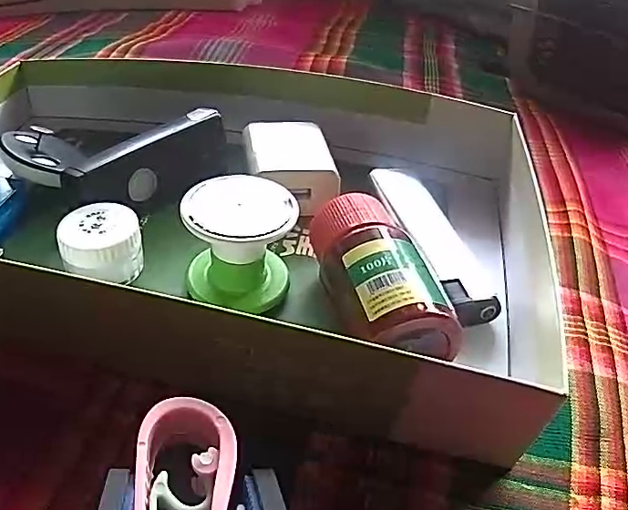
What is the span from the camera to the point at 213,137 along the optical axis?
8.52 inches

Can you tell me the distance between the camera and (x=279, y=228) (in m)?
0.156

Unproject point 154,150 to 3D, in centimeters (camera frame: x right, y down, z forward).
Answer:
(-5.6, -3.9, 19.7)

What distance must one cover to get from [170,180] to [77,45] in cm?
23.5

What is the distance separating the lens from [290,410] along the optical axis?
0.145 meters

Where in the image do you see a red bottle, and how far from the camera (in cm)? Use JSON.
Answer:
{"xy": [387, 281], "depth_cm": 14.5}

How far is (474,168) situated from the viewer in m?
0.246

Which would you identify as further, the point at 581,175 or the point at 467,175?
the point at 581,175

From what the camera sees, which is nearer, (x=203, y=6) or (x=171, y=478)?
(x=171, y=478)

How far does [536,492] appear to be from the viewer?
0.137m

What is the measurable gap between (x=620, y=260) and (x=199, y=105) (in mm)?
204

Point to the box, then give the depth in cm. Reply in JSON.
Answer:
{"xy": [188, 329], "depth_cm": 13.3}

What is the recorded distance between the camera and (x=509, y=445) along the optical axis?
0.444 ft

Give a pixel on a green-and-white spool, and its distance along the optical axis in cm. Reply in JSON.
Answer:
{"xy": [239, 232], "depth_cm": 15.3}

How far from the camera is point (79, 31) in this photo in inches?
15.77

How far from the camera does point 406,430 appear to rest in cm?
14.0

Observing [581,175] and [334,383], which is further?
[581,175]

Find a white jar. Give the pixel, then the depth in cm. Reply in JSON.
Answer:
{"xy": [98, 242], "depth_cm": 16.3}

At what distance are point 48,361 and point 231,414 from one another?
59 millimetres

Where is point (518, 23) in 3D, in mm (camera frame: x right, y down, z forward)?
(142, -156, 337)

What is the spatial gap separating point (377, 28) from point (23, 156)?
32.4cm
